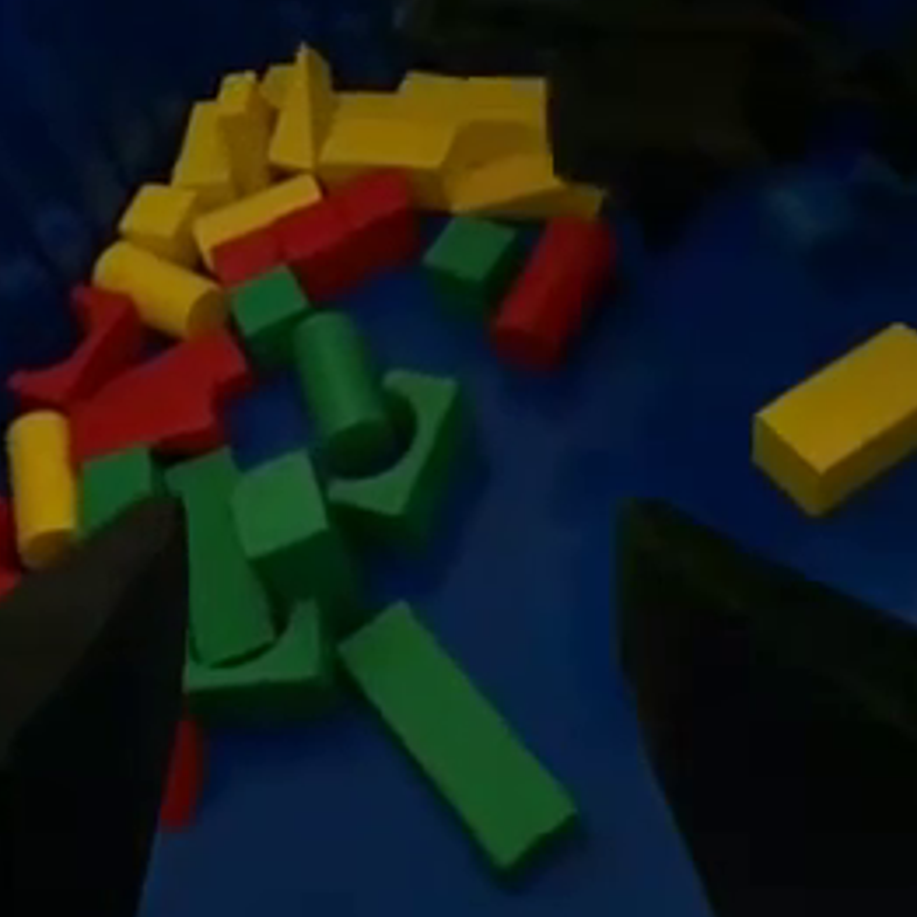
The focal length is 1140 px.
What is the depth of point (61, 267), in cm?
52.7
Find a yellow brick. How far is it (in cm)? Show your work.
Position in the image: (848, 425)
Opposite edges: (827, 369), (892, 465)
Apparent span = √((892 - 827)² + (465 - 369)²) = 116 px
Real span ≈ 3.8 cm
Distance from the camera = focal length · real span / apparent span = 1140 · 3.8 / 116 = 37.3 cm
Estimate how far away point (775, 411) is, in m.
0.387
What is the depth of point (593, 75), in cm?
30.9
